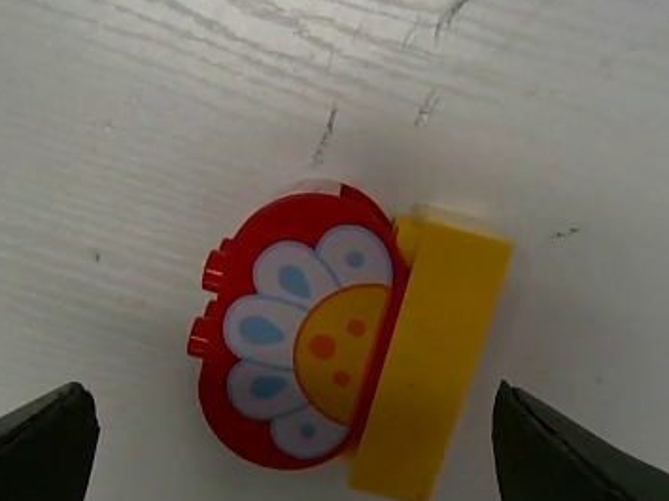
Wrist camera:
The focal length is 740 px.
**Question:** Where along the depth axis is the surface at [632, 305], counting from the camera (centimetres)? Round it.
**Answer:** 19 cm

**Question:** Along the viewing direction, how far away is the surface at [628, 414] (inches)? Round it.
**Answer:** 8 in

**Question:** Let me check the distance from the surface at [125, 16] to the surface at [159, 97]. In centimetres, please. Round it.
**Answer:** 2 cm

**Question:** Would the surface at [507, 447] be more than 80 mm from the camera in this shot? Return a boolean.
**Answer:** true

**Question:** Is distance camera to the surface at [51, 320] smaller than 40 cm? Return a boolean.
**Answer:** true

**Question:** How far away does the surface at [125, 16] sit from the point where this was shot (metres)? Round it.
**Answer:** 0.18 m

